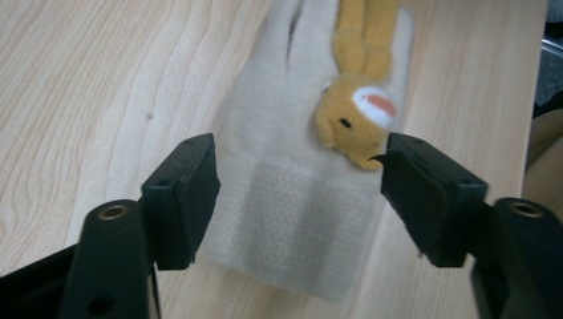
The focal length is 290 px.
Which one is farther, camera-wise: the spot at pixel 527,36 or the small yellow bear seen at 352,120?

spot at pixel 527,36

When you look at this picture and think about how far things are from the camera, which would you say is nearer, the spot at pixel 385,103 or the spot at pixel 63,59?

spot at pixel 385,103

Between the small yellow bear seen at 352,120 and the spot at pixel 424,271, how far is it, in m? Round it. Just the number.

0.10

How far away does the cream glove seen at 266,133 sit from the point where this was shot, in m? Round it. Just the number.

0.15

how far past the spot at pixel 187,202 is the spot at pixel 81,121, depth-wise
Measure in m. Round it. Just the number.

0.10

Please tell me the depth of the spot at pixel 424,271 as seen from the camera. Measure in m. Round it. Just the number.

0.16

